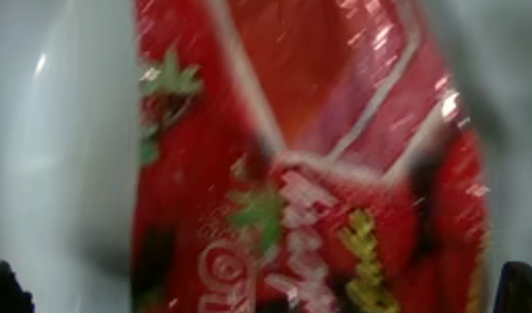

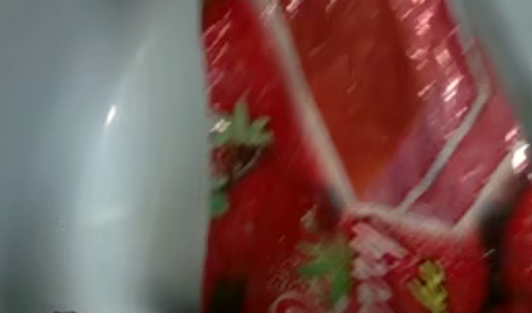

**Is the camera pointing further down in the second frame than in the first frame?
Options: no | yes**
no

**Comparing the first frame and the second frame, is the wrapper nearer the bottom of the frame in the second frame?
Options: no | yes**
yes

